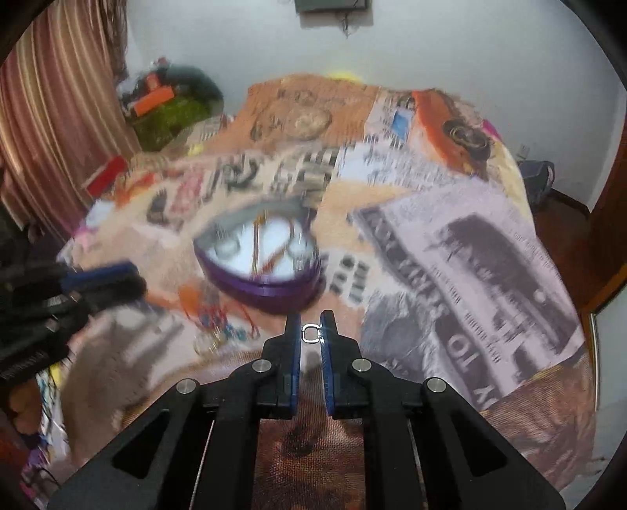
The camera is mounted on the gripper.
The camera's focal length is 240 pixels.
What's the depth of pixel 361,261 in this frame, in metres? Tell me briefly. Estimated at 0.192 m.
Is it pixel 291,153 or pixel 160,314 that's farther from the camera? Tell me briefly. Pixel 291,153 is deeper.
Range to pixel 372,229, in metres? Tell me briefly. I'd estimate 0.219 m.
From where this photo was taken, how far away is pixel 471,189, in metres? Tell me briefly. Maybe 0.247 m.
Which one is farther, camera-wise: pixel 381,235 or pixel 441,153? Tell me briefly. Pixel 441,153 sits farther back.
